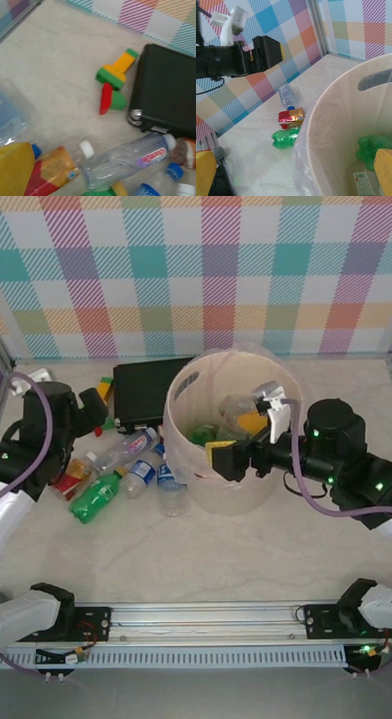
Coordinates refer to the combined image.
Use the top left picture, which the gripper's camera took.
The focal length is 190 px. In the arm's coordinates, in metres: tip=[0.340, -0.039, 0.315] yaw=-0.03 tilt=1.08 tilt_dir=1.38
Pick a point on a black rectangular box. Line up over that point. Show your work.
Black rectangular box: pixel (192, 99)
Where the gripper would land: (78, 194)
Gap right in the picture ≈ 0.210 m
Gap up in the picture ≈ 0.174 m
Picture right, in the arm's axes = (cos(yaw), sin(yaw)) = (cos(-0.03), sin(-0.03)) = (1.000, -0.030)
Picture up, in the arm's axes = (-sin(yaw), cos(yaw)) = (0.030, 1.000)
Move = gap right × picture right + gap up × picture up = 0.210 × (1.000, -0.030) + 0.174 × (0.030, 1.000) = (0.215, 0.168) m
Goal = tip + move = (0.340, -0.039) + (0.215, 0.168) = (0.555, 0.129) m
Distance to move = √(0.215² + 0.168²) = 0.273 m
Lined up to begin with (within 0.02 m)? 0.273 ≥ 0.02, so no
